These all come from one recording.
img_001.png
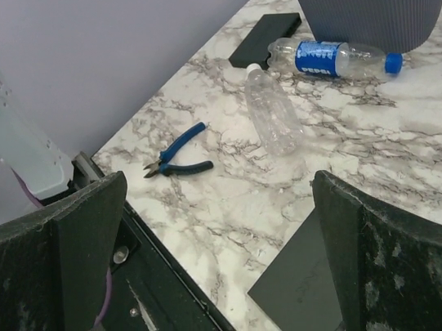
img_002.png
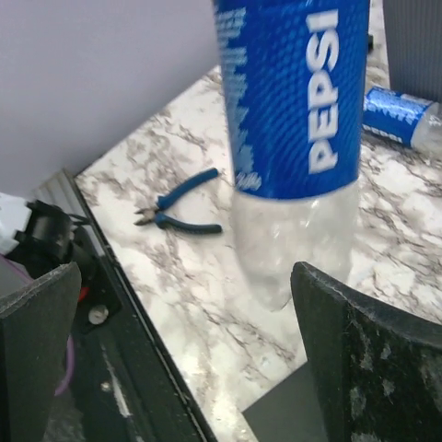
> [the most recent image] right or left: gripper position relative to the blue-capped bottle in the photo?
Left.
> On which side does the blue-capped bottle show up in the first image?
Right.
